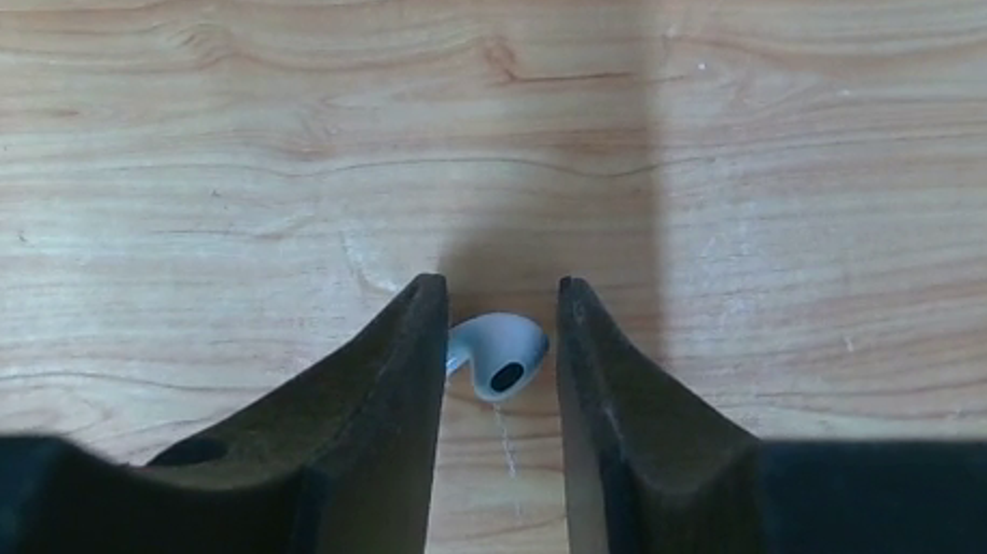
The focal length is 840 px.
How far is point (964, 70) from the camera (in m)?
0.142
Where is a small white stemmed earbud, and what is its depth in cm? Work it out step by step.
Pixel: (503, 345)
Endpoints: (459, 323), (531, 378)
Size in the image = sqrt((531 - 459)^2 + (378 - 323)^2) = 91 px
Physical size: about 1.6 cm
Depth = focal length * physical size / size in the image = 840 * 1.6 / 91 = 14.8 cm
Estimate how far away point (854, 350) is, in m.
0.150
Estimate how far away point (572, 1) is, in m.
0.146
